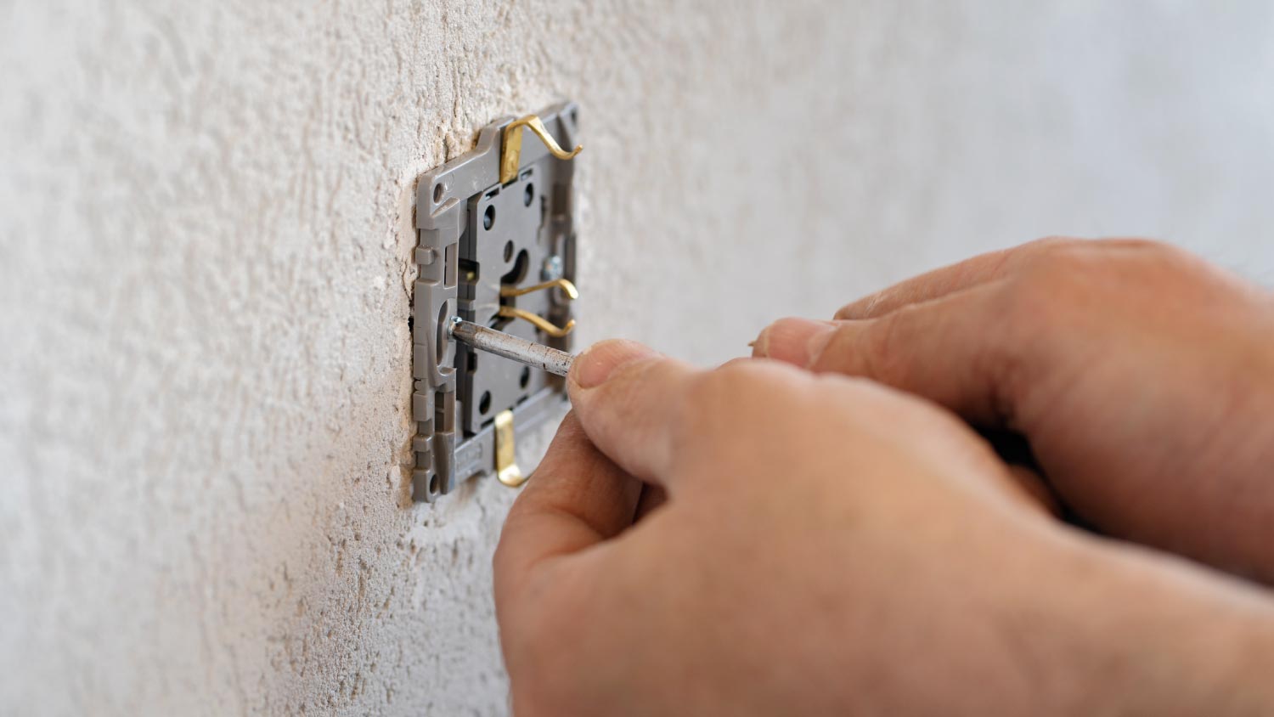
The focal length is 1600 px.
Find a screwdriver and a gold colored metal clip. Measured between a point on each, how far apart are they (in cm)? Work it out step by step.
Screwdriver: at (510, 347), depth ≈ 28.9 cm
Gold colored metal clip: at (516, 147), depth ≈ 30.1 cm
Offset across the image ≈ 3.8 cm
Depth offset = 30.1 − 28.9 = 1.2 cm
Total distance = √(offset across the image² + depth offset²) = √(3.8² + 1.2²) = 4.0 cm
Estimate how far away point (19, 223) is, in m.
0.214
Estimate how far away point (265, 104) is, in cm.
24.6
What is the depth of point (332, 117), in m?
0.260
